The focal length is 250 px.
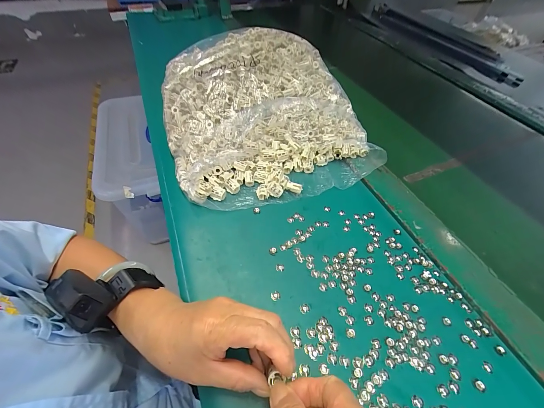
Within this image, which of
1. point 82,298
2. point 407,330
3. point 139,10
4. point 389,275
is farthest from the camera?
point 139,10

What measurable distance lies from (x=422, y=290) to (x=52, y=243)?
1.399 feet

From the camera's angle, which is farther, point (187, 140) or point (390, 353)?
point (187, 140)

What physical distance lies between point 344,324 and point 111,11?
4.124 ft

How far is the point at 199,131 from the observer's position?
39.1cm

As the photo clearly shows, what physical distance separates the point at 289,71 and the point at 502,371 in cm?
51.6

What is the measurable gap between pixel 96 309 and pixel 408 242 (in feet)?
1.17

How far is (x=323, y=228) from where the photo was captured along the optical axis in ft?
1.14

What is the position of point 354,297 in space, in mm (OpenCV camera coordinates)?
(95, 107, 288)

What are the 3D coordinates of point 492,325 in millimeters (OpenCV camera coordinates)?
(242, 133, 274)

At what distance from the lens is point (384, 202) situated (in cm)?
37.5

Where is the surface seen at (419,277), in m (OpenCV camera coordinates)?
(0.182, 0.091, 0.308)

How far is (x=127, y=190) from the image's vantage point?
2.642 ft

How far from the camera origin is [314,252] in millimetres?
321

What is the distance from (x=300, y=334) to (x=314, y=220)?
0.15 meters

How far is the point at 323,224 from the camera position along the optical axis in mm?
352

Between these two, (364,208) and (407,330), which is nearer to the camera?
(407,330)

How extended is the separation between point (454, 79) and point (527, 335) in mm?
625

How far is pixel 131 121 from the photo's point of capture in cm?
105.5

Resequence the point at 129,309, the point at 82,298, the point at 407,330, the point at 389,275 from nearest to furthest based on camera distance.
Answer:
the point at 82,298, the point at 129,309, the point at 407,330, the point at 389,275

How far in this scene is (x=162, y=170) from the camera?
0.42 m

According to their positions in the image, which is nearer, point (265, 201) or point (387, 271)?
point (387, 271)

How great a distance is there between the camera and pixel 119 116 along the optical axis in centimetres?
107.9
